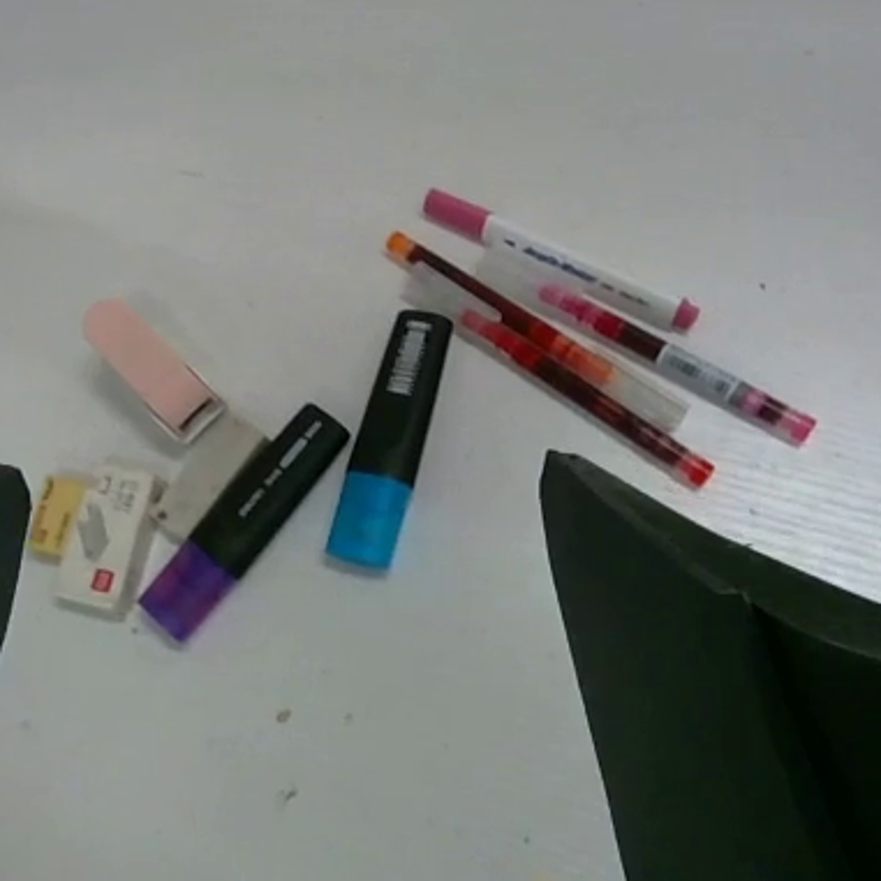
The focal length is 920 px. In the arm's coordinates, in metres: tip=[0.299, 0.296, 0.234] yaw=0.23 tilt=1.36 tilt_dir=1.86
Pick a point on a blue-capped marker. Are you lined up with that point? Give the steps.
Blue-capped marker: pixel (398, 410)
Going straight down, the gripper lands at: (456, 670)
Offset right in the picture ≈ -0.012 m
Offset up in the picture ≈ 0.093 m
Picture right, in the arm's axes = (cos(yaw), sin(yaw)) = (cos(0.23), sin(0.23)) = (0.974, 0.228)
Picture up, in the arm's axes = (-sin(yaw), cos(yaw)) = (-0.228, 0.974)
Move = offset right * picture right + offset up * picture up = -0.012 * (0.974, 0.228) + 0.093 * (-0.228, 0.974) = (-0.033, 0.088) m
Target = tip + move = (0.299, 0.296) + (-0.033, 0.088) = (0.266, 0.384) m
Length of the move = sqrt((-0.033)^2 + 0.088^2) = 0.094 m
Lined up (within 0.02 m)? 0.094 >= 0.02, so no
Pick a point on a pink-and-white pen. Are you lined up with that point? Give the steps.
Pink-and-white pen: pixel (671, 313)
Going straight down, the gripper lands at: (456, 670)
Offset right in the picture ≈ 0.094 m
Offset up in the picture ≈ 0.126 m
Picture right, in the arm's axes = (cos(yaw), sin(yaw)) = (cos(0.23), sin(0.23)) = (0.974, 0.228)
Picture up, in the arm's axes = (-sin(yaw), cos(yaw)) = (-0.228, 0.974)
Move = offset right * picture right + offset up * picture up = 0.094 * (0.974, 0.228) + 0.126 * (-0.228, 0.974) = (0.063, 0.144) m
Target = tip + move = (0.299, 0.296) + (0.063, 0.144) = (0.362, 0.440) m
Length of the move = sqrt(0.063^2 + 0.144^2) = 0.157 m
Lined up (within 0.02 m)? 0.157 >= 0.02, so no
